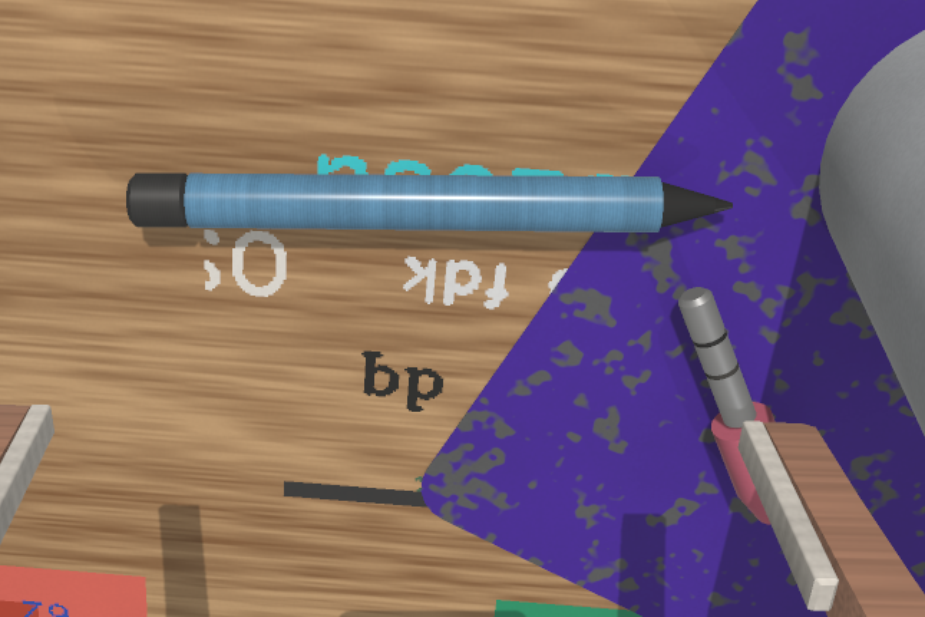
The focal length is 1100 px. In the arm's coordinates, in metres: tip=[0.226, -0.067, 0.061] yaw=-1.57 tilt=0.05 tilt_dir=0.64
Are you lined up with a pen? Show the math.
Pen: pixel (413, 203)
Spot straight below the gripper: (409, 225)
Error right in the image ≈ 0.000 m
Error up in the image ≈ 0.004 m
Image right, in the arm's axes = (cos(yaw), sin(yaw)) = (cos(-1.57), sin(-1.57)) = (0.001, -1.000)
Image up, in the arm's axes = (-sin(yaw), cos(yaw)) = (1.000, 0.001)
Move = error right · image right + error up · image up = 0.000 · (0.001, -1.000) + 0.004 · (1.000, 0.001) = (0.004, 0.000) m
Target = tip + move = (0.226, -0.067) + (0.004, 0.000) = (0.230, -0.067) m
Length of the move = √(0.004² + 0.000²) = 0.004 m
Lined up (within 0.02 m)? 0.004 < 0.02, so yes
